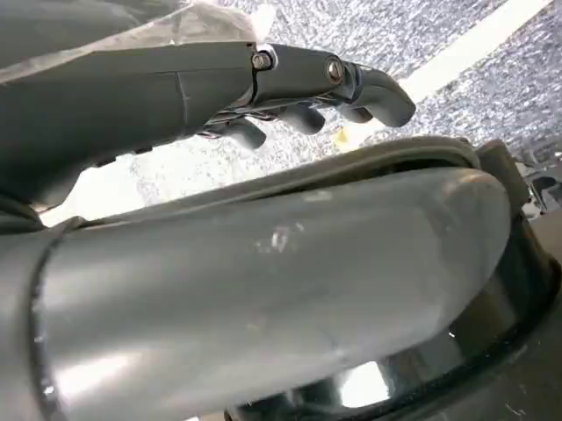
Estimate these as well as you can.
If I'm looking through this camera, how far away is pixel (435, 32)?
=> Approximately 601 mm.
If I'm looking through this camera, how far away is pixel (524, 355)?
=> Approximately 73 mm.
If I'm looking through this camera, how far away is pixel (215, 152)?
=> Approximately 1065 mm.
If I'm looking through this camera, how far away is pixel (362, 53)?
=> Approximately 701 mm.
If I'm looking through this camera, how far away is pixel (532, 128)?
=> Approximately 537 mm.
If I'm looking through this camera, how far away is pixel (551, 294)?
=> Approximately 87 mm.
